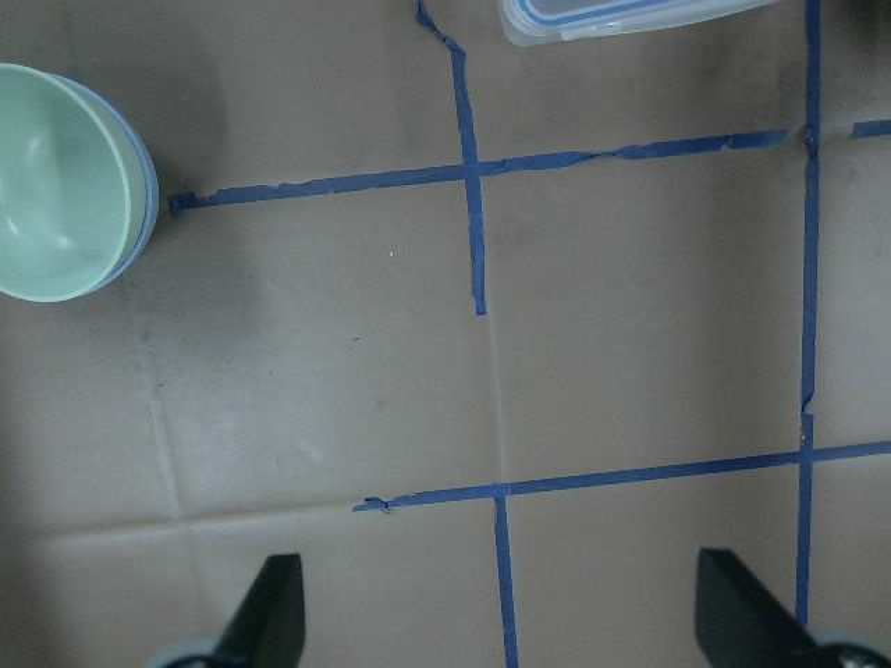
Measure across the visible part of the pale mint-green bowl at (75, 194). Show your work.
Actual size ≈ 12.3 cm
Edge pixels: (77, 85), (77, 295)
Size in the image = 295 - 85 = 210 px
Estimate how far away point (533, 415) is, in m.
0.483
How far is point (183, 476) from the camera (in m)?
0.487
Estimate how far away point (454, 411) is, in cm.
48.1
